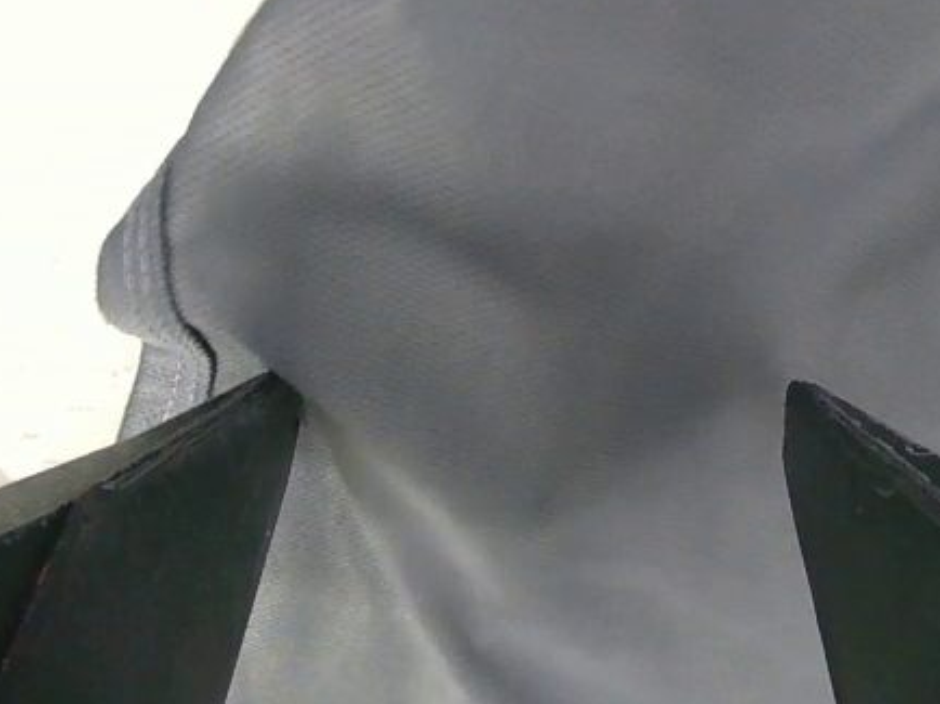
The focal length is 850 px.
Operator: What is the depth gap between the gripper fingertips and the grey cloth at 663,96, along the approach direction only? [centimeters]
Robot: 2.7 cm.
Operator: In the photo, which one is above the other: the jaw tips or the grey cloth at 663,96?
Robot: The grey cloth at 663,96.
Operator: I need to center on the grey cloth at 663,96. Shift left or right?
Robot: Right.
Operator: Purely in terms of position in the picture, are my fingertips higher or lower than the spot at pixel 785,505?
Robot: Higher.
